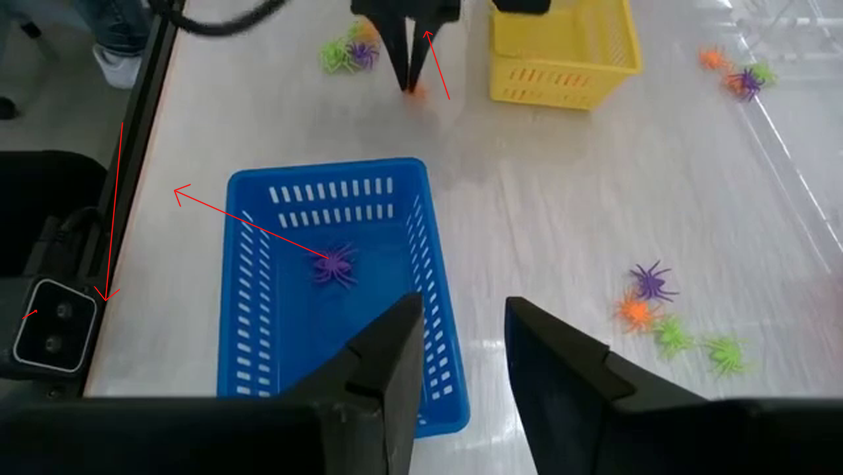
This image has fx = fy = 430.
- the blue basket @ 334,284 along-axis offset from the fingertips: 152 millimetres
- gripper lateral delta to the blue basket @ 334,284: 72 millimetres to the left
